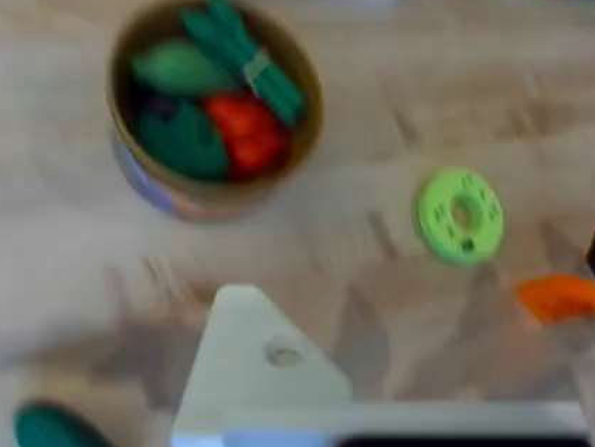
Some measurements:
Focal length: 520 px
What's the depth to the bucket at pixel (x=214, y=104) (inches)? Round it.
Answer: 15 inches
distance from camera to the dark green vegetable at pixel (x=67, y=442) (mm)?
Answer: 331 millimetres
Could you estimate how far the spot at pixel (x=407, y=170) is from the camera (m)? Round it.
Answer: 0.49 metres
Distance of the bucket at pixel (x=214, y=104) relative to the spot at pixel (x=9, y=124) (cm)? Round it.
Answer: 15 centimetres
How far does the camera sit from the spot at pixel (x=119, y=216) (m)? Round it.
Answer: 0.40 metres
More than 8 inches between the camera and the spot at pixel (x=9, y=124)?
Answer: yep
